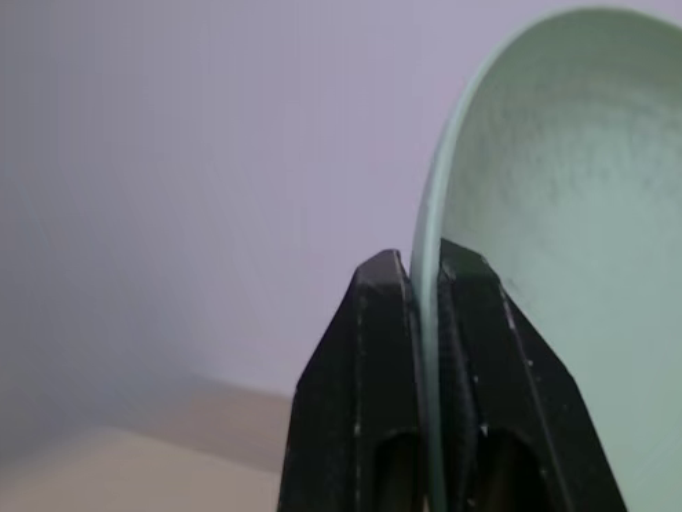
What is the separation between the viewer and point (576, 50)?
13.5 cm

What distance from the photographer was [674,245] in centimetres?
14.9

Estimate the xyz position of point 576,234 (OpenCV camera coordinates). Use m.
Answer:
(0.058, -0.005, 0.132)

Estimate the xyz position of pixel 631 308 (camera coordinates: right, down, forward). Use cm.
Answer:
(7.3, 1.3, 13.4)

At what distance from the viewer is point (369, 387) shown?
0.206ft

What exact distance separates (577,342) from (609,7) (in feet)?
0.277

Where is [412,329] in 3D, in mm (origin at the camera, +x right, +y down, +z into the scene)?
(9, 9, 70)

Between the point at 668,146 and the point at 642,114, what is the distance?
14mm

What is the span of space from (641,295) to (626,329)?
0.041ft

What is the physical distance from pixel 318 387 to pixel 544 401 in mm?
26

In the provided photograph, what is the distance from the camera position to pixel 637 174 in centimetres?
14.9

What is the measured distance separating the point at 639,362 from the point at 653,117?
0.243 feet

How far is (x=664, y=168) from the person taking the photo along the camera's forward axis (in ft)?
0.511

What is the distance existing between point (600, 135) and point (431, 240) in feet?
0.300

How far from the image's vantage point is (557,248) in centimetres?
12.8

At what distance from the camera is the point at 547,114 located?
134mm

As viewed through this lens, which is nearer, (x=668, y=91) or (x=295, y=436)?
(x=295, y=436)

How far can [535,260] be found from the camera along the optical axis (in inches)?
4.87

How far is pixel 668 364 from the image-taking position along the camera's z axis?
13.3 cm
